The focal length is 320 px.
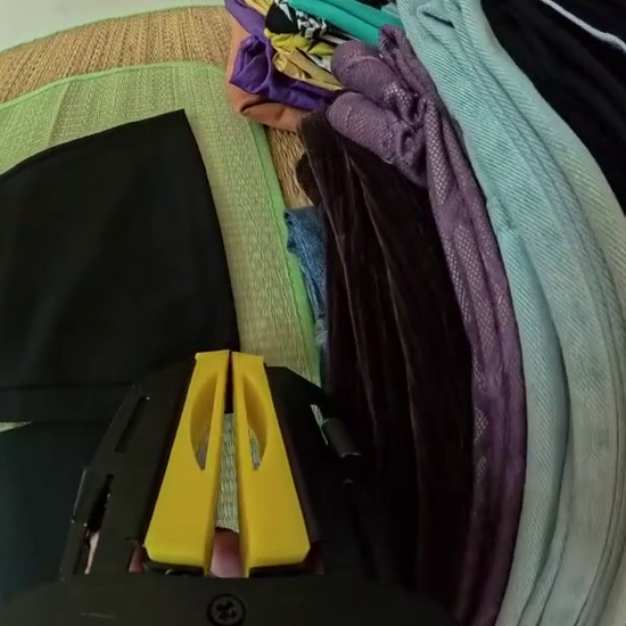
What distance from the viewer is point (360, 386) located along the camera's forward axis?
14.6cm

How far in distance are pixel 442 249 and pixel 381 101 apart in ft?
0.23

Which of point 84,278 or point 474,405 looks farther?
point 84,278

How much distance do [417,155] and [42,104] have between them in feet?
1.41

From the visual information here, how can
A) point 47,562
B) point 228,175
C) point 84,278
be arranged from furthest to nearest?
point 228,175 > point 84,278 > point 47,562

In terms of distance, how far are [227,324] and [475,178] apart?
0.16m

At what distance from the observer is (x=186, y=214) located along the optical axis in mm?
229

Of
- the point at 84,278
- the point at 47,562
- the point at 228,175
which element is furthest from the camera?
the point at 228,175

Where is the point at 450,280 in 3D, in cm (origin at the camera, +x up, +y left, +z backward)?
(1.5, -5.8, -13.3)

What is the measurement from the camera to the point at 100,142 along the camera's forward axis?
0.782 ft

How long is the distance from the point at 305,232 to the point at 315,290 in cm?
3.7

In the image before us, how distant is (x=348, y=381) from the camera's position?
151 mm

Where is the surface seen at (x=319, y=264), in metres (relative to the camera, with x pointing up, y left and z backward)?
(0.029, -0.004, -0.193)

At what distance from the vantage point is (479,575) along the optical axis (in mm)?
103

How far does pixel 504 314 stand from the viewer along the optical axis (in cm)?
11.1

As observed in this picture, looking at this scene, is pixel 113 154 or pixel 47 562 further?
pixel 113 154

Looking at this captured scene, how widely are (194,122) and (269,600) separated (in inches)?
14.17

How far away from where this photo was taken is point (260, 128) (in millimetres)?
298

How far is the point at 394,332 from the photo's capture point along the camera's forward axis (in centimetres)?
13.3

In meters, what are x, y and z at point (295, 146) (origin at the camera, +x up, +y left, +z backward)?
(0.159, 0.010, -0.289)

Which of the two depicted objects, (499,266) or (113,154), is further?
(113,154)

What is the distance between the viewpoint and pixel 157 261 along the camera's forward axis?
208mm

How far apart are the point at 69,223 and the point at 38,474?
0.19m
